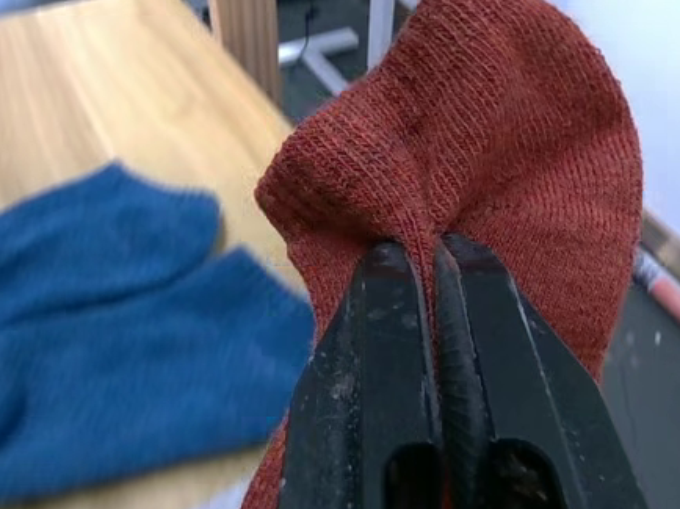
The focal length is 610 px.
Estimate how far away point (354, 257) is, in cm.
10.1
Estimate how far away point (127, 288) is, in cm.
27.2
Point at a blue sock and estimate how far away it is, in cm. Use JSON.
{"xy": [107, 237], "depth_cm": 29.4}
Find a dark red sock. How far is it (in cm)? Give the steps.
Pixel: (489, 129)
Edges: (296, 128), (639, 176)
Size in the image = √((639 - 296)² + (176 - 128)²) = 346 px
True size ≈ 6.4 cm
Depth = focal length · true size / size in the image = 610 · 6.4 / 346 = 11.3 cm
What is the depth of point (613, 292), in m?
0.11
